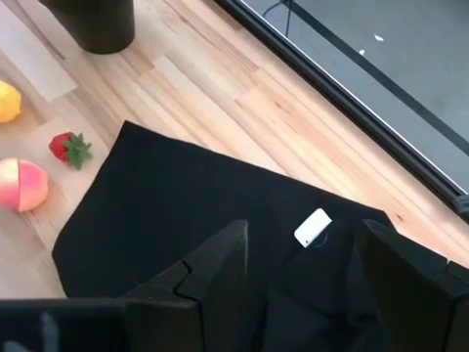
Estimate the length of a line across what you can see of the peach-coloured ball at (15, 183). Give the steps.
Actual size ~ 5.1 cm
Edges: (15, 158), (15, 209)
Size in pixels = 209 - 158 = 51 px
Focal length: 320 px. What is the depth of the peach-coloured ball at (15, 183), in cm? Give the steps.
Distance = focal length * actual size / size in pixels = 320 * 5.1 / 51 = 32.0 cm
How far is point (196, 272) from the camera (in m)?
0.068
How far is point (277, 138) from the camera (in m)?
0.430
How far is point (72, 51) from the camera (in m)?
0.436
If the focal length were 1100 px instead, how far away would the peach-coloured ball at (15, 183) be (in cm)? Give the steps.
Distance = focal length * actual size / size in pixels = 1100 * 5.1 / 51 = 110.0 cm
